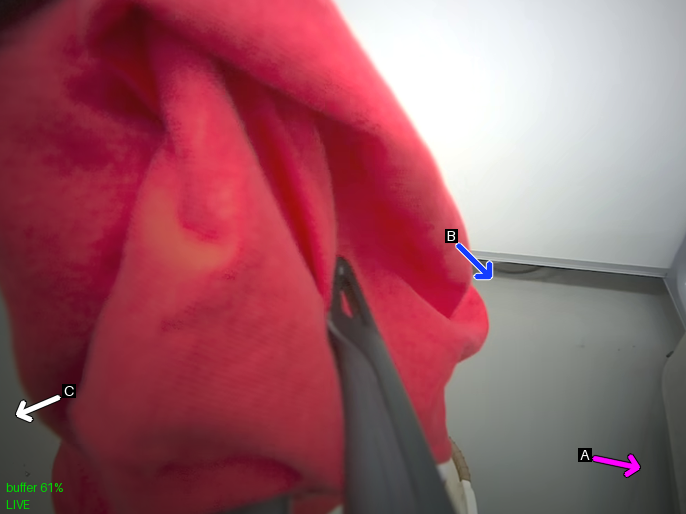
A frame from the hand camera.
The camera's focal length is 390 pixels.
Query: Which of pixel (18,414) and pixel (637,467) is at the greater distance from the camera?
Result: Pixel (18,414) is further away.
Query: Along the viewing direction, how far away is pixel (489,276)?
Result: About 777 millimetres.
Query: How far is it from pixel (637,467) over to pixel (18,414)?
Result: Somewhere around 998 millimetres.
